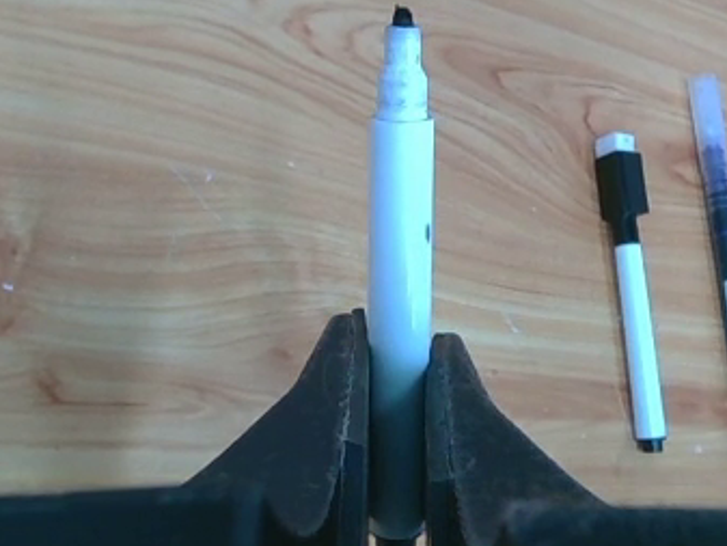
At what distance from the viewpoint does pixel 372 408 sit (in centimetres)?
10.5

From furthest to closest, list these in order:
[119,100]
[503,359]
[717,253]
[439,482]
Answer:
1. [717,253]
2. [503,359]
3. [119,100]
4. [439,482]

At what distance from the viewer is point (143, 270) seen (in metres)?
0.22

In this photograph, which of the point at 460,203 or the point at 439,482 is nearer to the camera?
the point at 439,482

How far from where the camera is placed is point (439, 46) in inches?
11.00

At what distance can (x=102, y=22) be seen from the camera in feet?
0.76

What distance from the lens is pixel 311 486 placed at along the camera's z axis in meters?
0.08

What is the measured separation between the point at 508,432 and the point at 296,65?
0.18m

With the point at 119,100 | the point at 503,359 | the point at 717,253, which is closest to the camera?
the point at 119,100

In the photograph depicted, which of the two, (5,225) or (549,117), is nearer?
(5,225)

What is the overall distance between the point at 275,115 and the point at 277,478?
0.586 feet

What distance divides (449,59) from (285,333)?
4.37 inches

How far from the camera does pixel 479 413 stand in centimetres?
10.3

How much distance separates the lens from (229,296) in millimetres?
232

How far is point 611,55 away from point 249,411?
0.637 feet

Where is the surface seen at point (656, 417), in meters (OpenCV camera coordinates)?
(0.099, 0.048, 0.280)

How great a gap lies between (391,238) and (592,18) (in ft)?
0.78

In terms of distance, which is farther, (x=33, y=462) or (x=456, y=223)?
(x=456, y=223)

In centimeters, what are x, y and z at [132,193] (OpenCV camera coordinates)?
(-6.1, -2.1, 22.6)

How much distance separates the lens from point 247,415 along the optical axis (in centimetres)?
22.8

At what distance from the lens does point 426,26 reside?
0.28m

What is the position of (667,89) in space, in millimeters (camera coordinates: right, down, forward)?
(121, -73, 326)

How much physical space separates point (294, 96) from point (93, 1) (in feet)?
0.20
